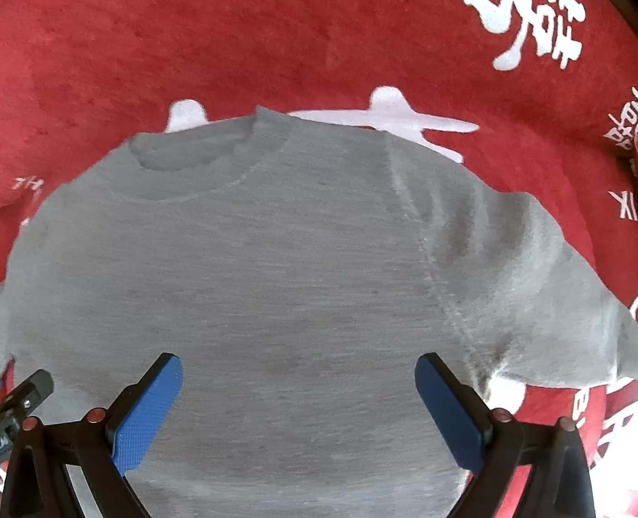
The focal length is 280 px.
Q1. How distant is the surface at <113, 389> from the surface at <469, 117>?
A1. 16.7 inches

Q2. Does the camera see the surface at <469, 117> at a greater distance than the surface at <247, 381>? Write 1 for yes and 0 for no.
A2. 1

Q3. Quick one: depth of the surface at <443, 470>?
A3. 5.4 inches

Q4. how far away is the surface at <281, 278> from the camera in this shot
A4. 7.1 inches

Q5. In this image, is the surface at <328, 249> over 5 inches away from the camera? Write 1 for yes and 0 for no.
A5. 1

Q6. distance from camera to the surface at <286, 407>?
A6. 6.0 inches

